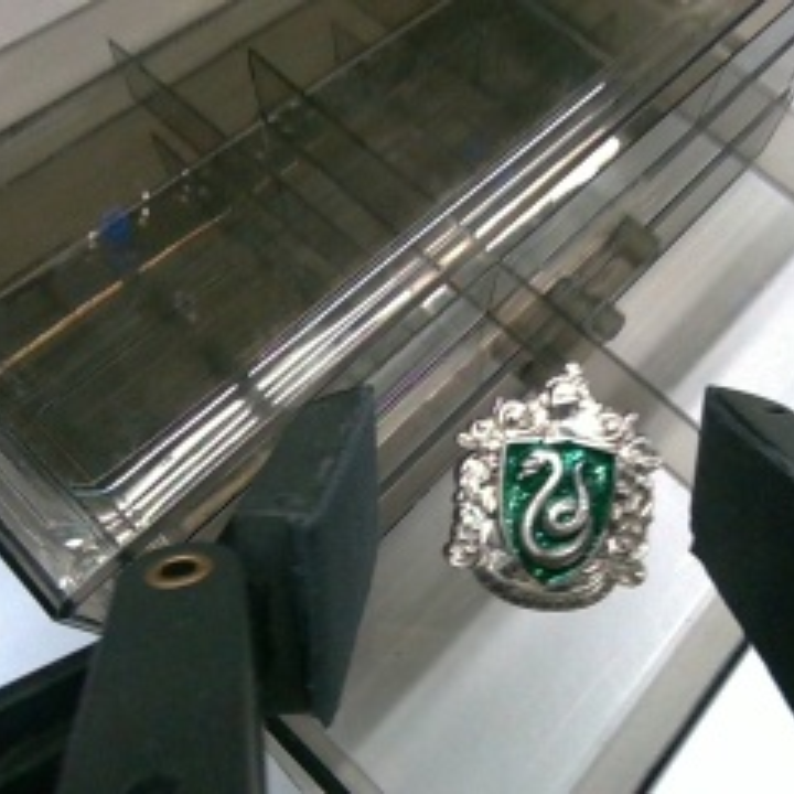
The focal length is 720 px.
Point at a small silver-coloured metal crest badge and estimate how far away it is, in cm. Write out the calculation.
Location: (557, 468)
Opposite edges: (457, 477), (648, 495)
Size in pixels = √((648 − 457)² + (495 − 477)²) = 192 px
Actual size ≈ 2.7 cm
Depth = focal length × actual size ÷ size in pixels = 720 × 2.7 ÷ 192 = 10.1 cm
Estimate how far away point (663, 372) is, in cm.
22.4
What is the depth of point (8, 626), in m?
0.179
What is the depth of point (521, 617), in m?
0.192
